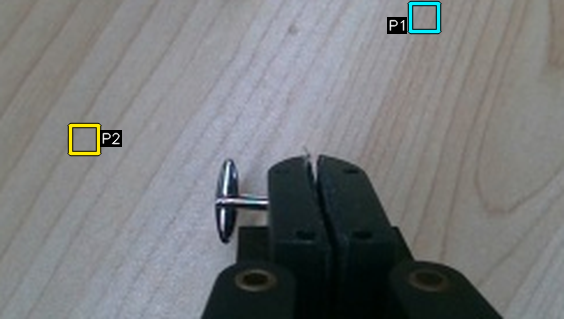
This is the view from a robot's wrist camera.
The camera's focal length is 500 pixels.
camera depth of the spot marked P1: 13.6 cm
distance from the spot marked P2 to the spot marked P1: 9.5 cm
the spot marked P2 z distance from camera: 12.9 cm
